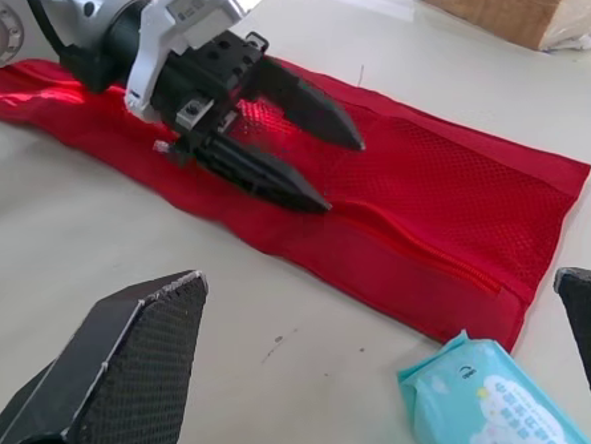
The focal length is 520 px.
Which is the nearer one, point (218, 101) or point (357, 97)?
point (218, 101)

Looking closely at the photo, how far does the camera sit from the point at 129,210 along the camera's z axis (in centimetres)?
29.1

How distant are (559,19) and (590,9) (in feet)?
0.089

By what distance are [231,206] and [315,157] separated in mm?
66

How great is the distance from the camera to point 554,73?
454 mm

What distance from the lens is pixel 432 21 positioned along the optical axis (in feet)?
1.722

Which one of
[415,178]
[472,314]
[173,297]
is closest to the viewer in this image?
[173,297]

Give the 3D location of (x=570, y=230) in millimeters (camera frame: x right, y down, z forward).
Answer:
(159, 5, 286)

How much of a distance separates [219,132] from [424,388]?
16.6 cm

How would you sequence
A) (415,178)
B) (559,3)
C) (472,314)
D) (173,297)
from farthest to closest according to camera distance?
(559,3) → (415,178) → (472,314) → (173,297)

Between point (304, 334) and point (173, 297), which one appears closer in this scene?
point (173, 297)

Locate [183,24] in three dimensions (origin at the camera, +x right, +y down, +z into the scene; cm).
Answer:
(-4.6, -8.2, 22.4)

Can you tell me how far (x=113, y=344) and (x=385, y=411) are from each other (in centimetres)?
16.2

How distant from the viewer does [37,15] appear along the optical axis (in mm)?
264

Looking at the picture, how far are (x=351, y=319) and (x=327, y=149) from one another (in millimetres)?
127

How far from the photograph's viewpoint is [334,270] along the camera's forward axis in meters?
0.256

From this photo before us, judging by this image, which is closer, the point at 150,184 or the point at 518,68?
the point at 150,184

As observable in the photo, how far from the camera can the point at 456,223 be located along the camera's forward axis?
0.927 ft

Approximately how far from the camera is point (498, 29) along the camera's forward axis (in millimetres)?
505

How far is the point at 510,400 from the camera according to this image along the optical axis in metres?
0.183

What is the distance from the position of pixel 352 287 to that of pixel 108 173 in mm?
166

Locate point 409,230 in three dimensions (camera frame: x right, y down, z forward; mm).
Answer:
(61, 5, 273)

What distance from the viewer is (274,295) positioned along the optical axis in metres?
0.250
